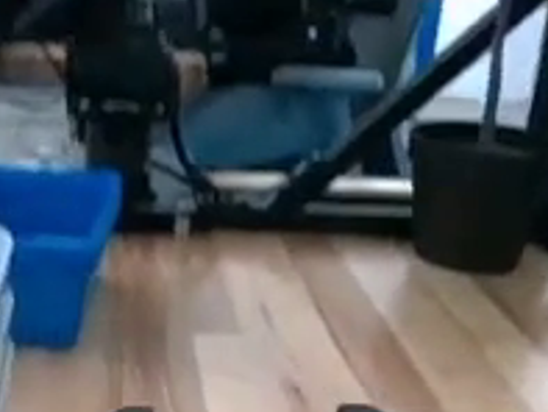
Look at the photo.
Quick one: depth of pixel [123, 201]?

735 millimeters

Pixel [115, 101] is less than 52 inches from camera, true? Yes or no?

yes

